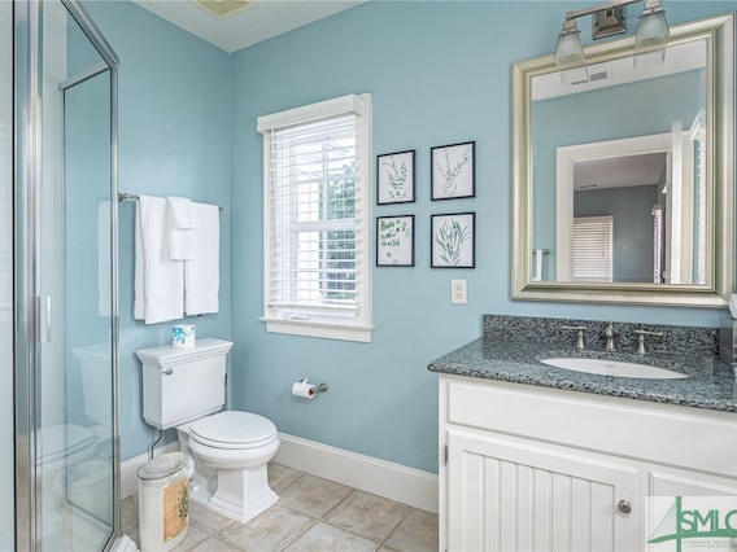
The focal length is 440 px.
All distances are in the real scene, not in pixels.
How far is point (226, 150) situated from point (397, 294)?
152 centimetres

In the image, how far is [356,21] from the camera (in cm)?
235

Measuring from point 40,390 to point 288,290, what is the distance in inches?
55.9

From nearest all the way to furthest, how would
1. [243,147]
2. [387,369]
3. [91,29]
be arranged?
[91,29] < [387,369] < [243,147]

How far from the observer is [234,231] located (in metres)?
2.85

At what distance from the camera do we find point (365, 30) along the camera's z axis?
232 cm

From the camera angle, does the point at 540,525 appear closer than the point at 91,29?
Yes

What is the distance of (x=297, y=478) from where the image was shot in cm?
245

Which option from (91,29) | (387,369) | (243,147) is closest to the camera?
(91,29)

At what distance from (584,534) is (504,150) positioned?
147 centimetres

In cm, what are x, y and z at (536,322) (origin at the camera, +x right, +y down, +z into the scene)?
(71, 20, 188)

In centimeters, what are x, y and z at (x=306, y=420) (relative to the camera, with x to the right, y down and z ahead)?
(-36, 84, 255)

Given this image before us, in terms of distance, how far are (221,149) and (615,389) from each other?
8.29 feet

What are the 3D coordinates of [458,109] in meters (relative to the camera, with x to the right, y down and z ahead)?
(0.42, -0.78, 2.06)

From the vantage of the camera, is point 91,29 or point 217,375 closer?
point 91,29

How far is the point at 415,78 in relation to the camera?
2173 mm

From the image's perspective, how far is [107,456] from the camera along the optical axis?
1.78 m

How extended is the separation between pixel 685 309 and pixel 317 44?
7.29 ft

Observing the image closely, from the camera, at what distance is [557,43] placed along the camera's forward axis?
6.05 feet

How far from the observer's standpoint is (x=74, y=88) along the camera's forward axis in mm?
1584

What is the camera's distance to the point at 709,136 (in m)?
1.59

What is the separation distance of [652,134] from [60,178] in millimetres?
2153

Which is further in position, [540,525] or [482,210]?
[482,210]
